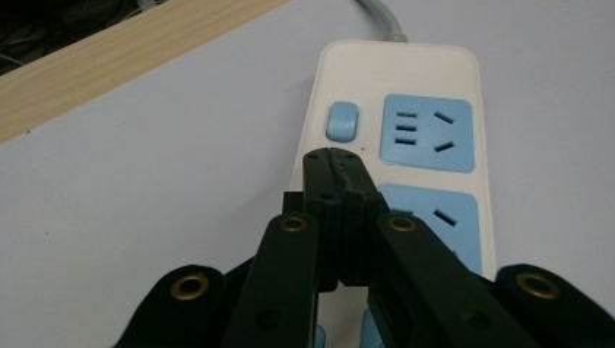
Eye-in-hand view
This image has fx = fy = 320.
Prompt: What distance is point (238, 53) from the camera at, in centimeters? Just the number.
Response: 20

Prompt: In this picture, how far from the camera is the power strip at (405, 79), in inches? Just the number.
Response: 5

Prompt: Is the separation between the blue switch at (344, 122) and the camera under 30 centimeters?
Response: yes

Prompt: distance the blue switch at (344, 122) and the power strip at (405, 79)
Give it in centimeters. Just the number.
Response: 4

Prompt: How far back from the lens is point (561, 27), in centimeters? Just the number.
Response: 19

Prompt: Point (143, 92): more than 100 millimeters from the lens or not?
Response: yes

